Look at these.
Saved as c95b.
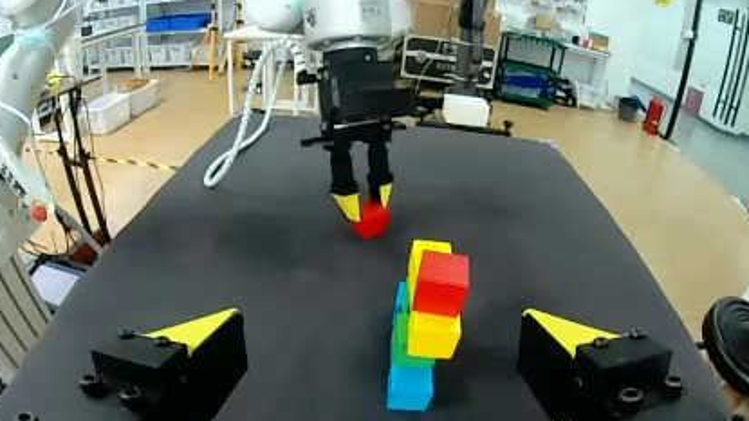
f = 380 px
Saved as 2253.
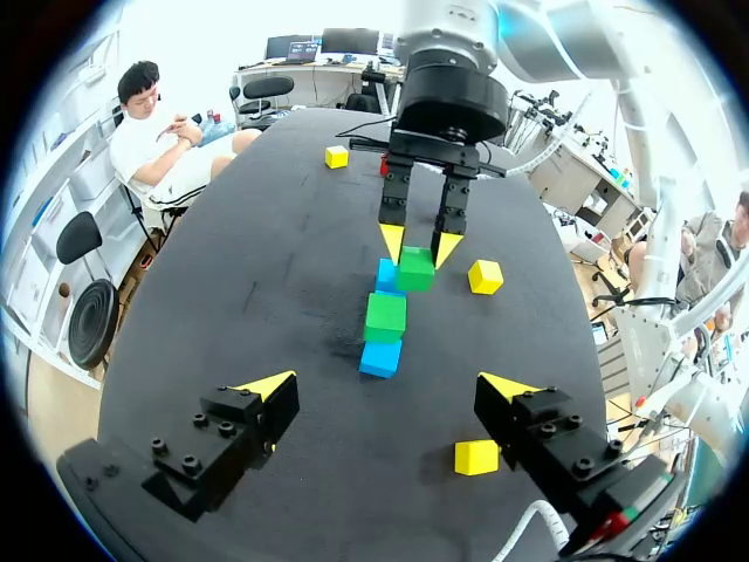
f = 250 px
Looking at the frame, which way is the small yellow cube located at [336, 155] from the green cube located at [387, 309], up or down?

up

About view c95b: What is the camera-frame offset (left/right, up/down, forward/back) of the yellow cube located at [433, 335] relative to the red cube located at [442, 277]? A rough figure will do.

left: 0 centimeters, down: 4 centimeters, forward: 0 centimeters

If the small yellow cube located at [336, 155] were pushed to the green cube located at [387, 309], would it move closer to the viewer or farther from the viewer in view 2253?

closer

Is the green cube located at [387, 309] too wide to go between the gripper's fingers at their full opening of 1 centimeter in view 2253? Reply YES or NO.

YES

